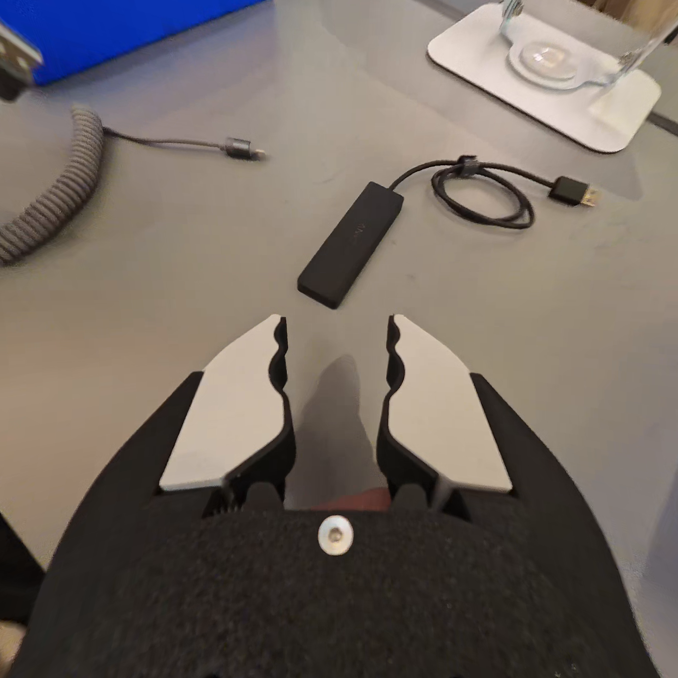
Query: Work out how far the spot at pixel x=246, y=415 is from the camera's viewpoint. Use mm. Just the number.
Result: 76
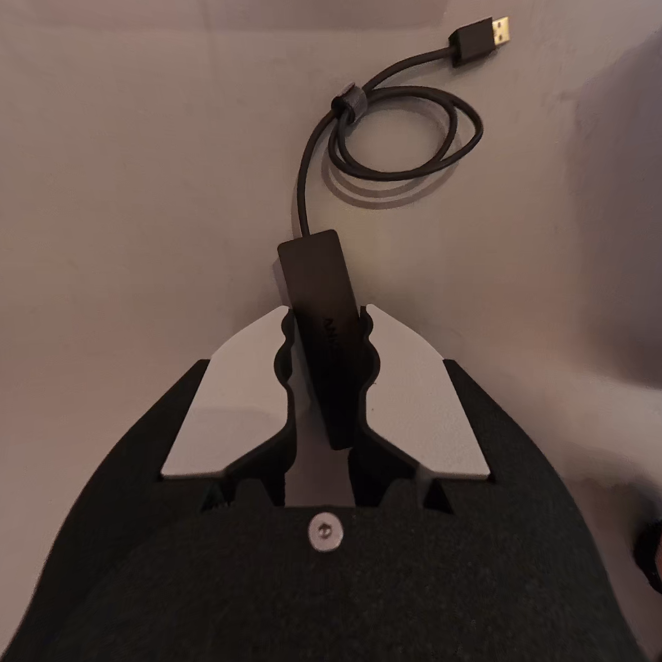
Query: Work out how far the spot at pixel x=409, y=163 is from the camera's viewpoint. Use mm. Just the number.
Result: 169
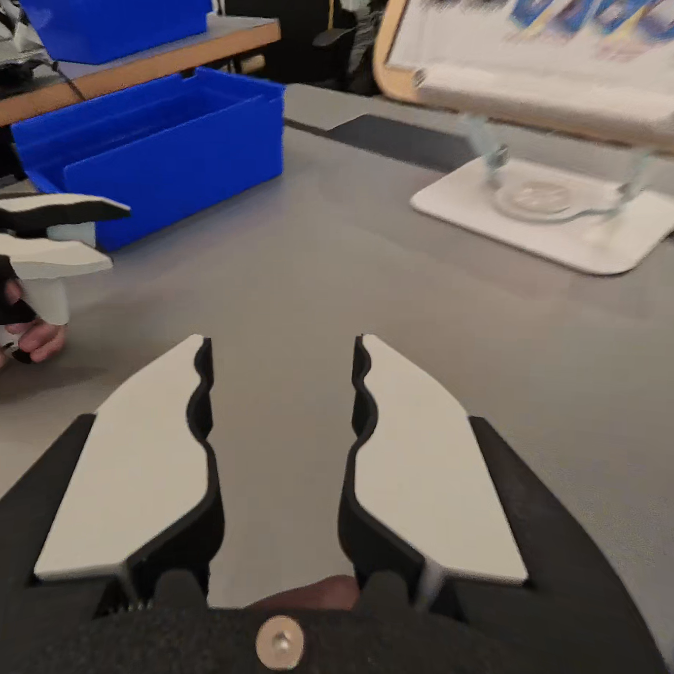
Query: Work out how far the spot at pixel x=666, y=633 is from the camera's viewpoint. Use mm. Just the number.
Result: 194
